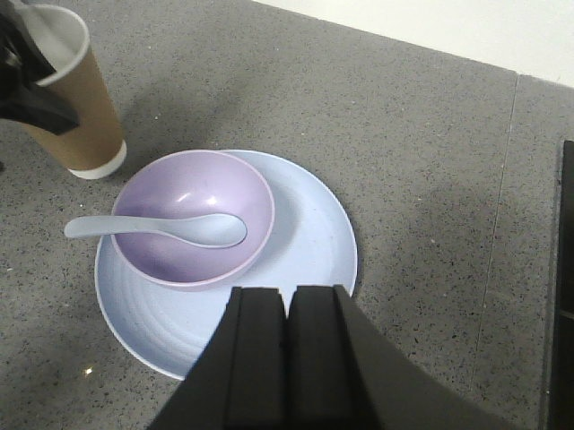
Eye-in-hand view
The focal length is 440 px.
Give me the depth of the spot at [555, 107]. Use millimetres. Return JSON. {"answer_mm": 543}
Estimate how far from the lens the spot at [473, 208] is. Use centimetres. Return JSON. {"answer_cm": 45.2}
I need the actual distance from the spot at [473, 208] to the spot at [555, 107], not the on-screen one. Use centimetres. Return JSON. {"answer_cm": 20.2}
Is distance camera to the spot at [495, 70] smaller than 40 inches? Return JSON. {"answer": true}
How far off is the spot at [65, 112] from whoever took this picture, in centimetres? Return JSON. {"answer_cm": 30.2}
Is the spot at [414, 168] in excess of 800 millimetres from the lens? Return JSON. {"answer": false}
